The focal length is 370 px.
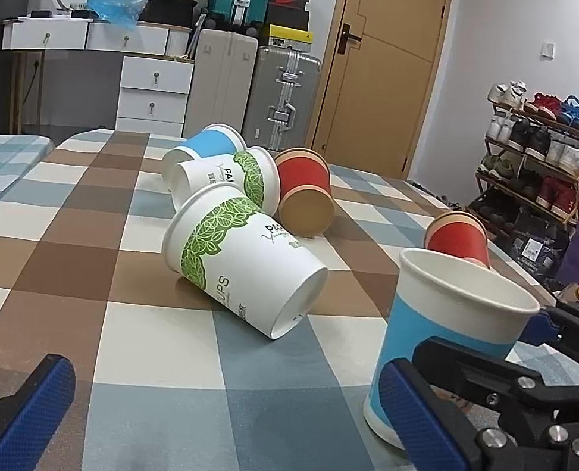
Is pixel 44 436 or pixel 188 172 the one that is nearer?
pixel 44 436

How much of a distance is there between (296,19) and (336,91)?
2.341 feet

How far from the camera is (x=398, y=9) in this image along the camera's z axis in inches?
88.51

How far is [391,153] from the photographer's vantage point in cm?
275.1

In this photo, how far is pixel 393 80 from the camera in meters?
2.488

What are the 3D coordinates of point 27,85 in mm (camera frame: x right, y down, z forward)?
(-1503, -933, 1630)

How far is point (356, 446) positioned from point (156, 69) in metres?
1.791

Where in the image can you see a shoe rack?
(540, 152)

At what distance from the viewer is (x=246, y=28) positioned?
166.4cm

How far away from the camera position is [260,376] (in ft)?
0.608

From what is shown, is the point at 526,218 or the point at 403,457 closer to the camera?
the point at 403,457

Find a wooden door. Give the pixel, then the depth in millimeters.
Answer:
[391, 33], 2317 millimeters

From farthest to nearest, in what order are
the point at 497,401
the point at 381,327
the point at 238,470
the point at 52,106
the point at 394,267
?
the point at 52,106
the point at 394,267
the point at 381,327
the point at 238,470
the point at 497,401

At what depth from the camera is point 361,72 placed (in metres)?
2.392

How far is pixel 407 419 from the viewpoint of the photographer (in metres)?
0.093

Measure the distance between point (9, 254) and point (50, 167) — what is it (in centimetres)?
20.9

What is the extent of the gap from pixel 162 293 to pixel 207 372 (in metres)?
0.070

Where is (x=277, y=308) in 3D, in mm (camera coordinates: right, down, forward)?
(-6, 38, 190)

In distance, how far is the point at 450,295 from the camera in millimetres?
131
